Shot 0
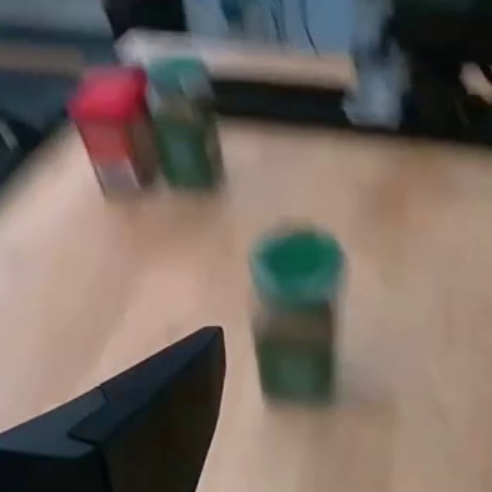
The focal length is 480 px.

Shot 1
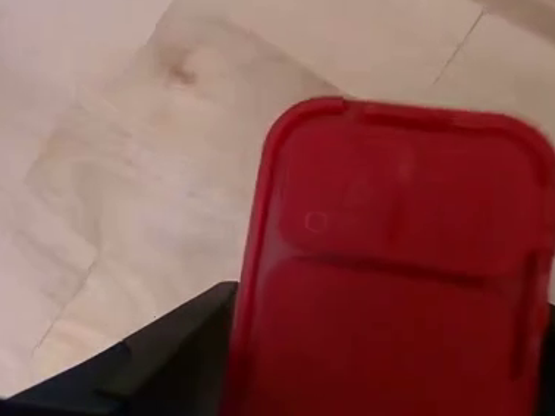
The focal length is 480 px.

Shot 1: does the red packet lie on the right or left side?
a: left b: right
b

